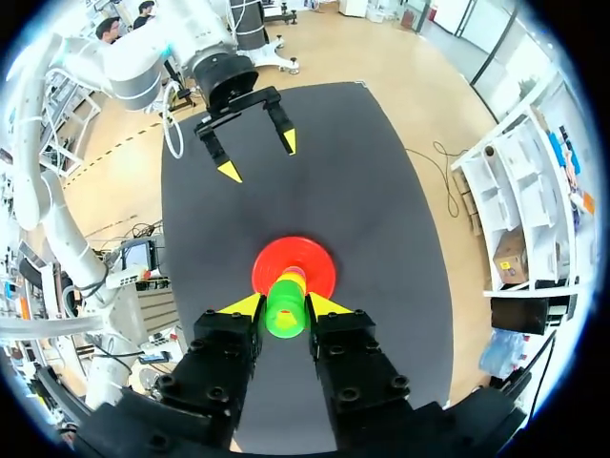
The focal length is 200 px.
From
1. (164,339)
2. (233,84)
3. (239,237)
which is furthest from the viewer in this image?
(164,339)

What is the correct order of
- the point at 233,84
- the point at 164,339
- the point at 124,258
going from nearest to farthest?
the point at 233,84, the point at 164,339, the point at 124,258

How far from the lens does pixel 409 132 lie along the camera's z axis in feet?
4.37

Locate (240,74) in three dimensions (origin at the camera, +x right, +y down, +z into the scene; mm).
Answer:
(-58, -163, 173)

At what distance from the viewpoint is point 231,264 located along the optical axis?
0.42 meters

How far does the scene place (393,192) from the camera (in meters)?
0.45

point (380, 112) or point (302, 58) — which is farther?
point (302, 58)

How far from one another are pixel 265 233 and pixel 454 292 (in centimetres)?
147.3

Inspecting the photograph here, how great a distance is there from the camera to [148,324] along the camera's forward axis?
457 millimetres

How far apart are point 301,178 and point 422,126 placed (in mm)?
1606

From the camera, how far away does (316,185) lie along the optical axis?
1.488 feet

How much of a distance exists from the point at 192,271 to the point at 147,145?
62.94 inches

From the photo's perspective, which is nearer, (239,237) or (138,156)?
(239,237)

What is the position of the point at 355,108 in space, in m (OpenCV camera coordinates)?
(0.184, -0.335, 0.501)

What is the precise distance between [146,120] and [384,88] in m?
2.31

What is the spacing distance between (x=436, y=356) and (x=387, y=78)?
7.246 ft

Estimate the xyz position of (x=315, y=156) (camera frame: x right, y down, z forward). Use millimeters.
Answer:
(53, -159, 468)

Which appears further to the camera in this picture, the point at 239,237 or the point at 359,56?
the point at 359,56

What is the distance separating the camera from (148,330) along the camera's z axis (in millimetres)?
445

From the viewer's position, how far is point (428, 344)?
367mm

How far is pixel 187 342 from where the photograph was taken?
383 millimetres

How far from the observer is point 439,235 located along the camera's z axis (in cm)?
115.4

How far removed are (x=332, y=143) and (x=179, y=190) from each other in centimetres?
40.9
